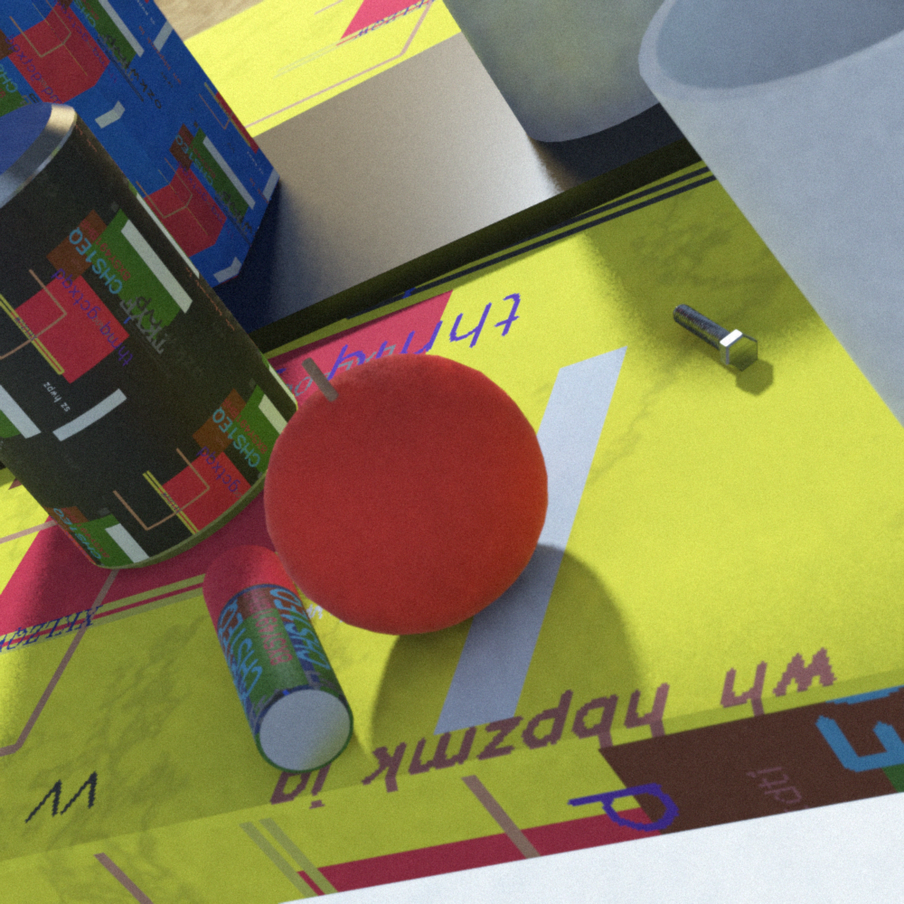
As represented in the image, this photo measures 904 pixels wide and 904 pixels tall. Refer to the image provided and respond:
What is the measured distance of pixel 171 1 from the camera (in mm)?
2960

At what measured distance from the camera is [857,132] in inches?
9.82

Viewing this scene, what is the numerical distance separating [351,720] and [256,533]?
111 millimetres

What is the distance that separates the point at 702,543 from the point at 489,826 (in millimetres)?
71

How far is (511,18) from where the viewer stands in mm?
528

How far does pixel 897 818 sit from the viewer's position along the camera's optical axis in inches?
59.55

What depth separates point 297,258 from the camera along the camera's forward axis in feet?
1.97

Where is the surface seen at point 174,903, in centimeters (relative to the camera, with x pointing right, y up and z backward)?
(-6.3, -10.2, -42.4)

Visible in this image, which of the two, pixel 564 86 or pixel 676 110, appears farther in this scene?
pixel 564 86

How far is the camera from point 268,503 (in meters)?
0.39

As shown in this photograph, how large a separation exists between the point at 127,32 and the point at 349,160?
0.09 metres

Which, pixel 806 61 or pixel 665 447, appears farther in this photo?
pixel 665 447

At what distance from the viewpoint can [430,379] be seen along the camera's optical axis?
0.38m

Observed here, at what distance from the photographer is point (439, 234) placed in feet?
1.81

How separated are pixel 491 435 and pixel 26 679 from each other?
0.18 meters

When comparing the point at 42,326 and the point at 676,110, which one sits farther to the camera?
the point at 42,326

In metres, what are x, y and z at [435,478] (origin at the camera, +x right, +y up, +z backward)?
(-0.003, -0.005, -0.371)
